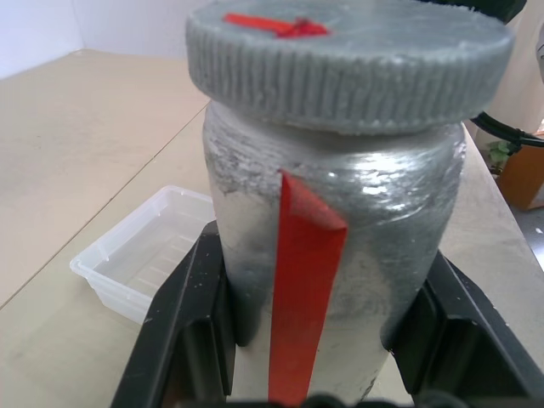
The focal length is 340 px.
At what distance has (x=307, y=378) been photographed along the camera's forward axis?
0.072 meters

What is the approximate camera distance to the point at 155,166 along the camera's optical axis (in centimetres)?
39.5

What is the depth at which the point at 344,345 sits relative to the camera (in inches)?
2.58

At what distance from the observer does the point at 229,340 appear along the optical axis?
0.226 feet

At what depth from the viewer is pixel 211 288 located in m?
0.064

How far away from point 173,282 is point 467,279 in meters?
0.061

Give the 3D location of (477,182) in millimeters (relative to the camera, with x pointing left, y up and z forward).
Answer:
(-233, 27, 380)

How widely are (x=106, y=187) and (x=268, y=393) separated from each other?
1.128ft

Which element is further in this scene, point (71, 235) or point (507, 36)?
point (71, 235)

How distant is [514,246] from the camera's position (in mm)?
301

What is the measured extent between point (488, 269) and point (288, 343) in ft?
0.926

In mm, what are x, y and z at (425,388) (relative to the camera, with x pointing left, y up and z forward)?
(-31, -38, 68)

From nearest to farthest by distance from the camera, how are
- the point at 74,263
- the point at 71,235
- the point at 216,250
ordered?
the point at 216,250, the point at 74,263, the point at 71,235

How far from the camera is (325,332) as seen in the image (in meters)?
0.063

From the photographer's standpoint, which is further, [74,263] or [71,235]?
[71,235]

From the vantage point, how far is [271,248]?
0.184ft

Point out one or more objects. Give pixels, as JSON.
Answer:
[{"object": "clear box", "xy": [144, 255]}, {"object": "jar", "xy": [340, 229]}]
